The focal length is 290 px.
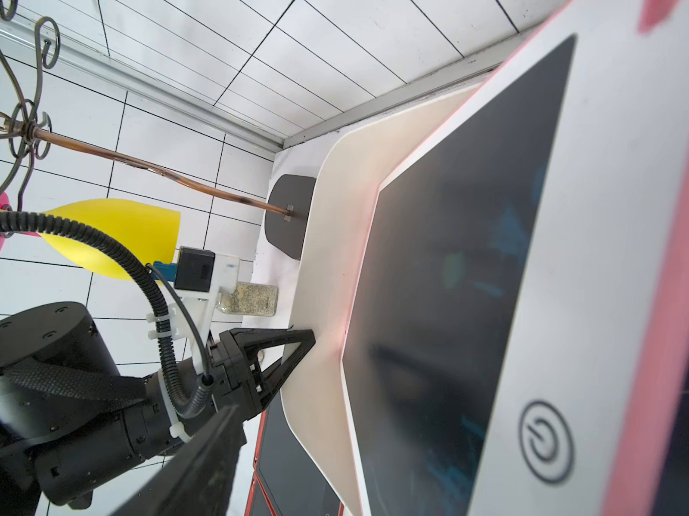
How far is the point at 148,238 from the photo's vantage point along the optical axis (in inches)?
11.55

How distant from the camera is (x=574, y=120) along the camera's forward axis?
2.32 inches

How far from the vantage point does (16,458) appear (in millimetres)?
184

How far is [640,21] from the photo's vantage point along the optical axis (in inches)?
1.94

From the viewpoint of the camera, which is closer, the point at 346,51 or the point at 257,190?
the point at 346,51

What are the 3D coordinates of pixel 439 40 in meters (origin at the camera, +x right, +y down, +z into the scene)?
(0.089, -0.190, 0.267)

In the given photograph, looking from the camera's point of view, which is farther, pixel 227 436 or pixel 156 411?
pixel 156 411

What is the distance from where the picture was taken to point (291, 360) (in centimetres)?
28.1

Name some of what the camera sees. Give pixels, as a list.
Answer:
- screen (442, 268)

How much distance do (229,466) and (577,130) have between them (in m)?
0.118

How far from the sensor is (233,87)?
0.469 m

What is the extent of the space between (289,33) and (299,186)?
0.628ft

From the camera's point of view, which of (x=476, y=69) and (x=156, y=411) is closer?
(x=156, y=411)

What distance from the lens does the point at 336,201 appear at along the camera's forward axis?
291 millimetres

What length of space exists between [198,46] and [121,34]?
120 mm

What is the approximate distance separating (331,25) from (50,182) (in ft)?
1.656

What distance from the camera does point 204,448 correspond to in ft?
0.237

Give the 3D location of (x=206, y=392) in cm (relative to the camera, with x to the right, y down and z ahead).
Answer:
(-10.0, 9.2, 21.5)
